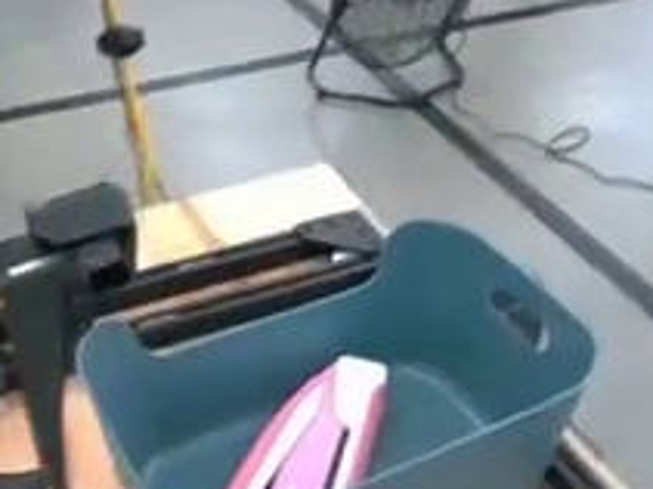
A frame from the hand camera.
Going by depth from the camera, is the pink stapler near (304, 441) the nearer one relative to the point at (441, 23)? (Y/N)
Y
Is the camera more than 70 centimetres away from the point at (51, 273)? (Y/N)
N
